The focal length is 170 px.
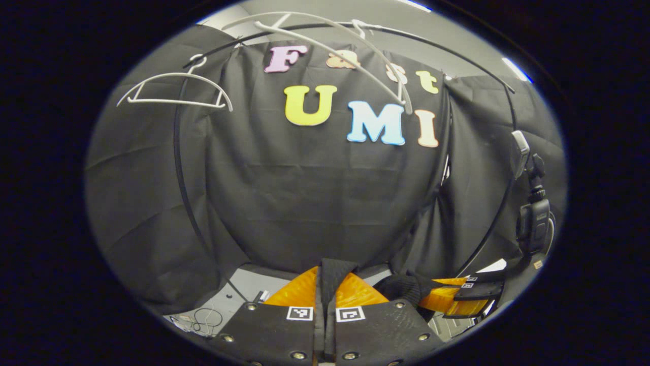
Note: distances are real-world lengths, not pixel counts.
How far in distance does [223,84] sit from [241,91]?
18.0 centimetres

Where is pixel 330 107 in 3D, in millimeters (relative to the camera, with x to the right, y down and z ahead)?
(39, -560, 917)

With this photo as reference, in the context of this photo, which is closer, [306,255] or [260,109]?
[260,109]

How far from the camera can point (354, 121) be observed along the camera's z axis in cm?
93.7

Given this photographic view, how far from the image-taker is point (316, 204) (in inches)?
40.67

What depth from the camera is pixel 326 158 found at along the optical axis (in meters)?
0.978

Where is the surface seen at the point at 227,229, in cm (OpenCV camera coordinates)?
(-76.5, 39.0, 107.1)

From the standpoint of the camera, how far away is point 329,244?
1.117 meters

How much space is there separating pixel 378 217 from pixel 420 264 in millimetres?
581

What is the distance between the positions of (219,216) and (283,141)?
31.65 inches

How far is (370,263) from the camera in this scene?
1226mm

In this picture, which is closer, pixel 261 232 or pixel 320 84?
pixel 320 84

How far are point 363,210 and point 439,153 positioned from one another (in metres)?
0.775

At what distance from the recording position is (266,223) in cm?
106.3

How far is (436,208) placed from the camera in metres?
1.024

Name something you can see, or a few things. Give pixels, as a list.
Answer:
- small hanger [175,91]
- black rail [448,50]
- large hanger [335,46]

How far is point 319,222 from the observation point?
1.065 metres
